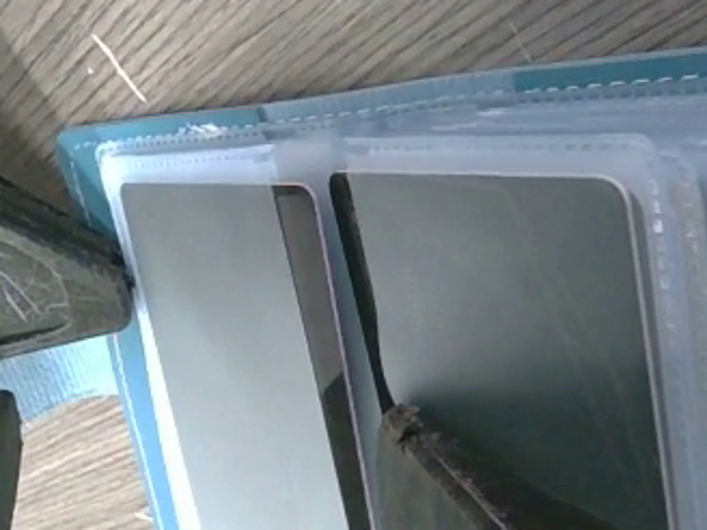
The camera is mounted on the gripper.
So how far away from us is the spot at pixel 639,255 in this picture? 110 millimetres
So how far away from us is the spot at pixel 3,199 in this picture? 177 millimetres
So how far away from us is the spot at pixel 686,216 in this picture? 107 millimetres
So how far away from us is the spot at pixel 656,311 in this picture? 110 millimetres
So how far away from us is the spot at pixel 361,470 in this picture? 162 millimetres
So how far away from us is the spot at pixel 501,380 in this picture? 131 millimetres
